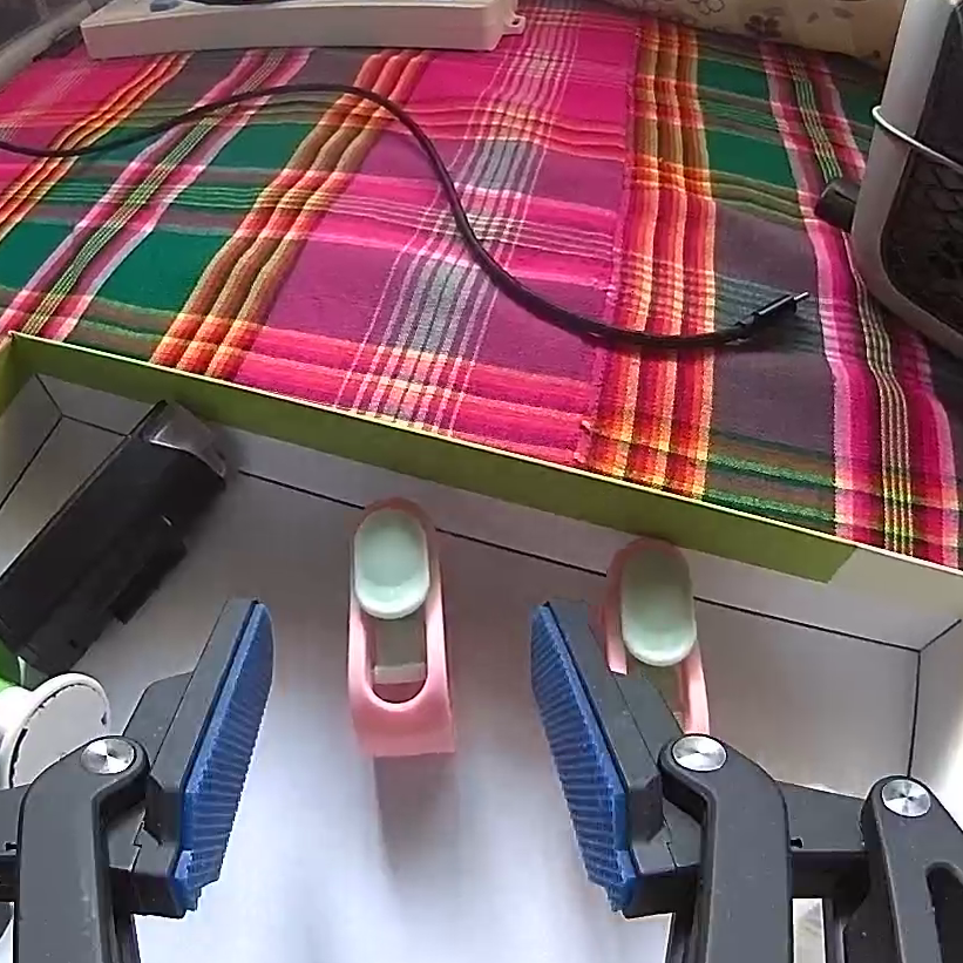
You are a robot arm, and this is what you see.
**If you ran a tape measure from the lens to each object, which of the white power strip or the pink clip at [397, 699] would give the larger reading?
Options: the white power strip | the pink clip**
the white power strip

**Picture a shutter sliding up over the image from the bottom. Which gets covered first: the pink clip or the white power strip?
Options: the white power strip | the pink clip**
the pink clip

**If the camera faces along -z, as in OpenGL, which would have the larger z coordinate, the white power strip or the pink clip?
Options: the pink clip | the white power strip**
the pink clip

